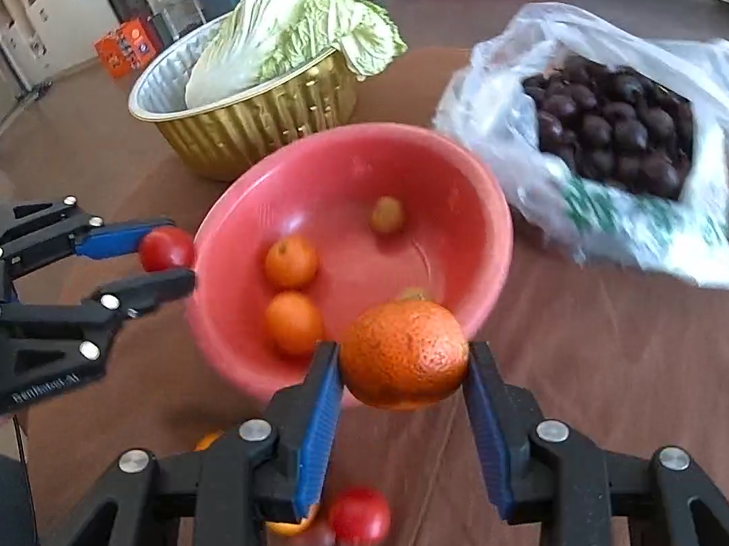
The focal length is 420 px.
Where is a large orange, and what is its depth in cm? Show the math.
Position in the image: (406, 351)
Edge pixels: (339, 354), (467, 354)
Apparent span = 467 - 339 = 128 px
Real span: about 3.5 cm
Depth = focal length * real span / apparent span = 420 * 3.5 / 128 = 11.5 cm
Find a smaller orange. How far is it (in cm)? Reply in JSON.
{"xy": [292, 262], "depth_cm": 26.5}
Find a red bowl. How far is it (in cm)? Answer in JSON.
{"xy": [318, 188], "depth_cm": 30.1}
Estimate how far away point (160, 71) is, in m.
0.38
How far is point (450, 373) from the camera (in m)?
0.11
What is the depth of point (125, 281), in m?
0.17
